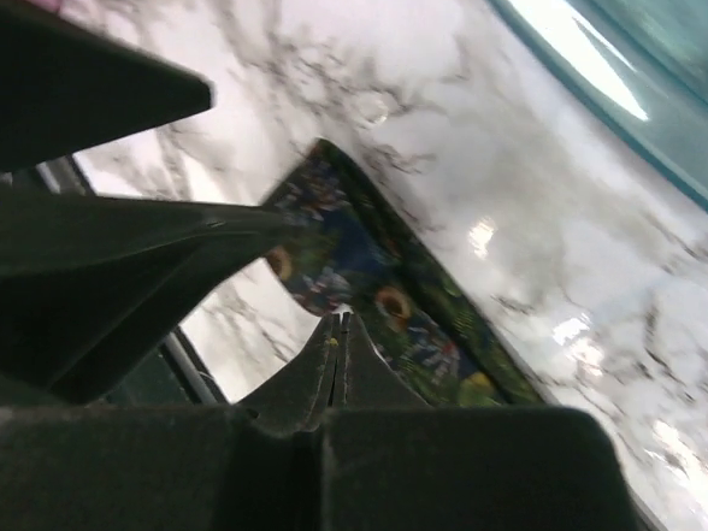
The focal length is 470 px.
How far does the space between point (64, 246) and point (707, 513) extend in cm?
23.3

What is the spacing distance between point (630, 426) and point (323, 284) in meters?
0.138

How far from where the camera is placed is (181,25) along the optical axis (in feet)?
0.911

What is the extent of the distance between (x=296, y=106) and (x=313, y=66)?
0.071ft

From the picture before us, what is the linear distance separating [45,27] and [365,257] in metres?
0.127

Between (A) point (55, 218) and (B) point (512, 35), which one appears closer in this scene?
(A) point (55, 218)

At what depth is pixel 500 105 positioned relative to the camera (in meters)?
0.191

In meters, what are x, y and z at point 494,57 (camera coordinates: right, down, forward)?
(0.057, -0.084, 0.188)

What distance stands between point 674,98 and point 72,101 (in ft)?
0.654

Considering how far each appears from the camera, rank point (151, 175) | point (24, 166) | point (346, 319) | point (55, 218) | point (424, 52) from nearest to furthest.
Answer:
point (55, 218) → point (346, 319) → point (24, 166) → point (424, 52) → point (151, 175)

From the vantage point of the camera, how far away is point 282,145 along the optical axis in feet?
0.835

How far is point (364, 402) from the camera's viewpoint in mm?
80

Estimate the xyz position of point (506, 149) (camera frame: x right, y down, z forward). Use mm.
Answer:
(63, -48, 193)

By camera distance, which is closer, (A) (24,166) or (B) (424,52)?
(A) (24,166)

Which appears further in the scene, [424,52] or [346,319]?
[424,52]

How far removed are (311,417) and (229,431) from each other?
0.037 meters

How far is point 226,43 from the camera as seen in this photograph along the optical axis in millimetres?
261

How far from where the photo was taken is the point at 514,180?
0.635ft

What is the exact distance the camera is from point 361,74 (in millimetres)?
221

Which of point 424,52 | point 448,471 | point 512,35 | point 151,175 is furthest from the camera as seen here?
point 151,175

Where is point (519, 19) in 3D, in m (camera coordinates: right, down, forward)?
(0.064, -0.095, 0.180)

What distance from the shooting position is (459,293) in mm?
215

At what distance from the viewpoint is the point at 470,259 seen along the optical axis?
0.691 feet
